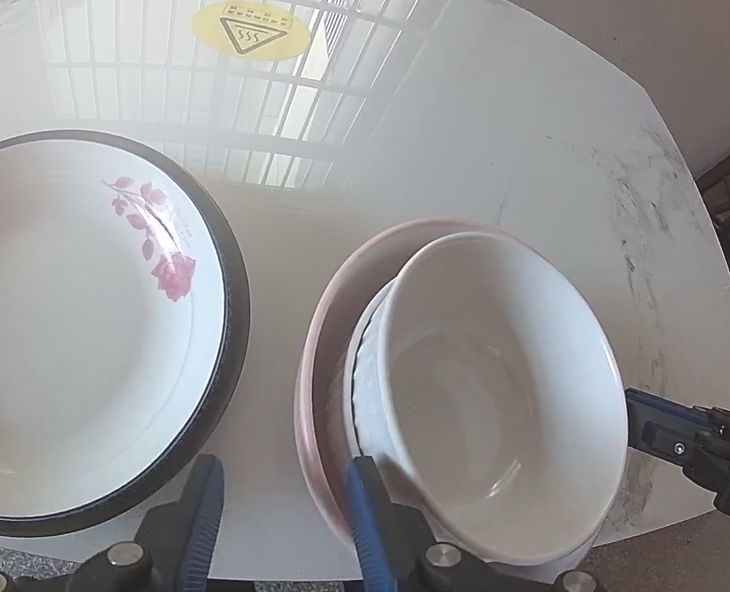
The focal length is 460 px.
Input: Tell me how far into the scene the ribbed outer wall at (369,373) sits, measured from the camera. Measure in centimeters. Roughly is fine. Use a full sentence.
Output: The camera's distance to the ribbed outer wall at (369,373) comes out to 13 cm.
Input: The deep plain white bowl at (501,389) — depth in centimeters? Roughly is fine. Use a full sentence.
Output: The deep plain white bowl at (501,389) appears at a camera distance of 19 cm.
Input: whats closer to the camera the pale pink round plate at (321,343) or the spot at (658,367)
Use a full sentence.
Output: Checking the pale pink round plate at (321,343) against the spot at (658,367), the one with less depth is the pale pink round plate at (321,343).
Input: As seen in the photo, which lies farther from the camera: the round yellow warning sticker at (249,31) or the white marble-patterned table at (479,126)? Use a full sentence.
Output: Depth comparison of the round yellow warning sticker at (249,31) and the white marble-patterned table at (479,126): the farther is the white marble-patterned table.
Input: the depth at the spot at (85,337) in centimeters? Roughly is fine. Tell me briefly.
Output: The depth of the spot at (85,337) is 17 cm.
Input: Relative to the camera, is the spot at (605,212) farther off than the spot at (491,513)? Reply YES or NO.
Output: YES
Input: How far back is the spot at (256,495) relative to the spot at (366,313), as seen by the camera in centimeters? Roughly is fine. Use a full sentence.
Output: In this image, the spot at (256,495) is behind the spot at (366,313) by roughly 4 cm.
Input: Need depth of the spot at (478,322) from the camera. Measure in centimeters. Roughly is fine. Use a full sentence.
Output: The range from the camera to the spot at (478,322) is 19 cm.
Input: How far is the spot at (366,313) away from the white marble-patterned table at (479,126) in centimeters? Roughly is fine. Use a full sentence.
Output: The straight-line distance between the spot at (366,313) and the white marble-patterned table at (479,126) is 29 cm.
